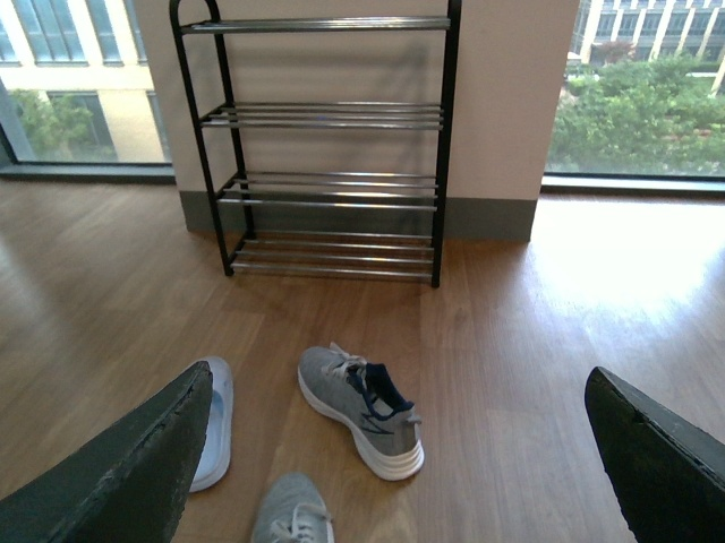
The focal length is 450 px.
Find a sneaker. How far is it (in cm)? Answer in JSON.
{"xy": [348, 389], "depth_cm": 62.7}
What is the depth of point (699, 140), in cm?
146.8
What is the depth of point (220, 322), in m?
0.914
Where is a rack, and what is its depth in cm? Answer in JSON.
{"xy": [338, 255], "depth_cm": 114.4}
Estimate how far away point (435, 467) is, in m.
0.649
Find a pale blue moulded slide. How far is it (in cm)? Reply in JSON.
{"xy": [212, 466], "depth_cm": 61.9}
